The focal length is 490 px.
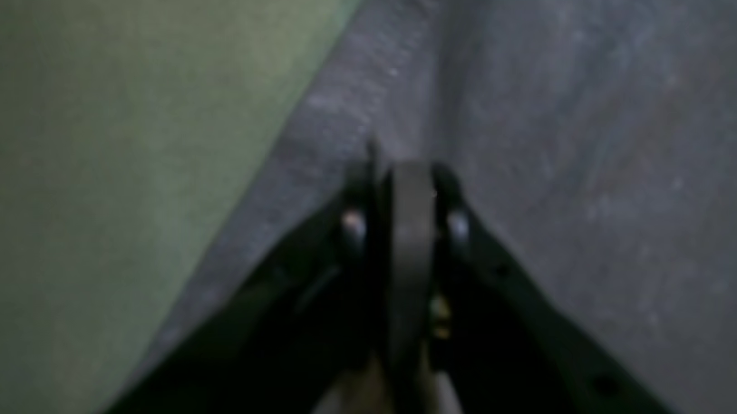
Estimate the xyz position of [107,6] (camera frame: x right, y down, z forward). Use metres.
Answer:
(-0.063, -0.048, 0.124)

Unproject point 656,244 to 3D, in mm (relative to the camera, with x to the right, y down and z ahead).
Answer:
(69, 9, 115)

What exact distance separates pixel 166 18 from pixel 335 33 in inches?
1.62

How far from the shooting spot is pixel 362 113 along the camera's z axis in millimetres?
119

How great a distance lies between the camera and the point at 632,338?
0.114 m

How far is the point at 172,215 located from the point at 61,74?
0.143ft

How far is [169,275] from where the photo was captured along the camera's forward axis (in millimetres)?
120

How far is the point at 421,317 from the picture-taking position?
0.323ft

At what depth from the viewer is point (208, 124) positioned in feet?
0.398

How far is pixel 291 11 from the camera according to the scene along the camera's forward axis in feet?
0.399

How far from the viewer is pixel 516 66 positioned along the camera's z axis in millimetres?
118

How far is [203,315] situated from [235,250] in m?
0.017

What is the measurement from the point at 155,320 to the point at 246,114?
5.4 centimetres

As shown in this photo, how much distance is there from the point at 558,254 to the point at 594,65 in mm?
46

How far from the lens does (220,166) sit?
4.76 inches

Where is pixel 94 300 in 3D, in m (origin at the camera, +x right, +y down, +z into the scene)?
(-0.066, 0.023, 0.121)

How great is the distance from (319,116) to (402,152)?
22 mm

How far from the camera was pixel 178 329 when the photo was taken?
4.69 inches
